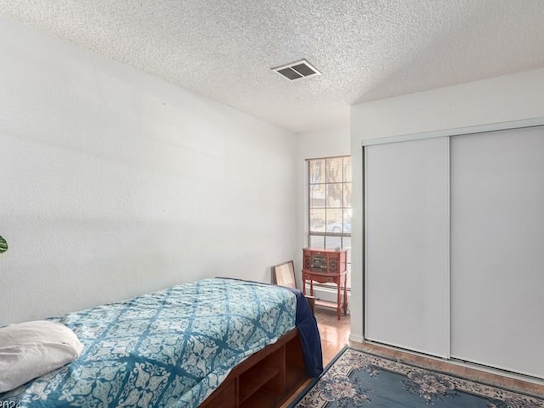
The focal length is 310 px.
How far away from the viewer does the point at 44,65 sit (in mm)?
2126

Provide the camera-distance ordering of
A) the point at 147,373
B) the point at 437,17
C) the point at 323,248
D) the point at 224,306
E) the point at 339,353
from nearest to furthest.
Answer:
the point at 147,373 → the point at 437,17 → the point at 224,306 → the point at 339,353 → the point at 323,248

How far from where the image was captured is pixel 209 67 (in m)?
2.57

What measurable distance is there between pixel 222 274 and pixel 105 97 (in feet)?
6.54

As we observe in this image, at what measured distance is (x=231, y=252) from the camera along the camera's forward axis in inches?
140

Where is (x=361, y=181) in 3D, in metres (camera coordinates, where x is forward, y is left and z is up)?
(3.26, -0.94, 0.23)

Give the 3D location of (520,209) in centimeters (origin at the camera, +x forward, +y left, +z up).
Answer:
(248, -204, -4)

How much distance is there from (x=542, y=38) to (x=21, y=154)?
342 cm

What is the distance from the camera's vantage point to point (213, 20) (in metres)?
1.93

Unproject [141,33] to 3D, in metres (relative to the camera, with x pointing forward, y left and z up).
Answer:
(2.11, 0.85, 1.12)

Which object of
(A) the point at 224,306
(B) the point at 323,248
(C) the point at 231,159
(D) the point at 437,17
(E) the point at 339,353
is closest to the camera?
(D) the point at 437,17

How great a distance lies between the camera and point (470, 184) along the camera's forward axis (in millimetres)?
2708

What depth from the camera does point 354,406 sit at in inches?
84.7

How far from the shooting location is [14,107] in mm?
1996

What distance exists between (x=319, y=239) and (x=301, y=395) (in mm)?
2560

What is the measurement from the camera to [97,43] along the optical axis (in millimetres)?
2246

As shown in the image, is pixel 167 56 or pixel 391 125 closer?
pixel 167 56

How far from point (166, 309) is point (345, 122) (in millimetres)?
3114

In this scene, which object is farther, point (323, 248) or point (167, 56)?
point (323, 248)

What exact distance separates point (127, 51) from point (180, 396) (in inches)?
90.1

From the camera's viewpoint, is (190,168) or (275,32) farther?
(190,168)

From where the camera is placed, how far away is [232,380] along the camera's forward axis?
1.94 meters

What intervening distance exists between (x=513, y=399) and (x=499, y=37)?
252 cm
